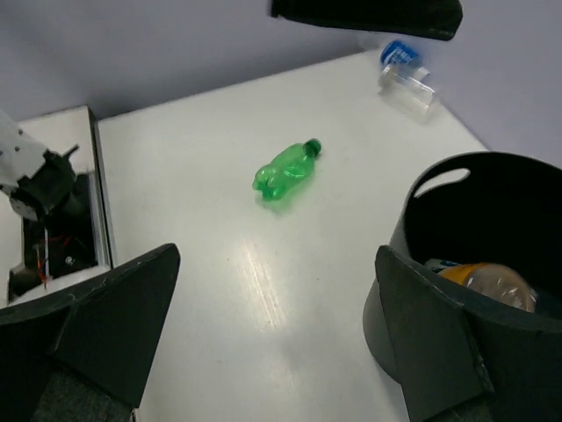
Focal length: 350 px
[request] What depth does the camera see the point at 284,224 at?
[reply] Roughly 573 millimetres.
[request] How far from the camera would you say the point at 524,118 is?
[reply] Roughly 578 millimetres.
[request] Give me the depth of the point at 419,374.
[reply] Roughly 99 millimetres.
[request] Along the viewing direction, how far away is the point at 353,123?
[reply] Roughly 708 millimetres.
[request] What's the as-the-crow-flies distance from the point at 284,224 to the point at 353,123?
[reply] Roughly 279 millimetres.
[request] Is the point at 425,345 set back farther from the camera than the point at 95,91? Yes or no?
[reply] No.
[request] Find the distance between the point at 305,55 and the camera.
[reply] Roughly 848 millimetres.
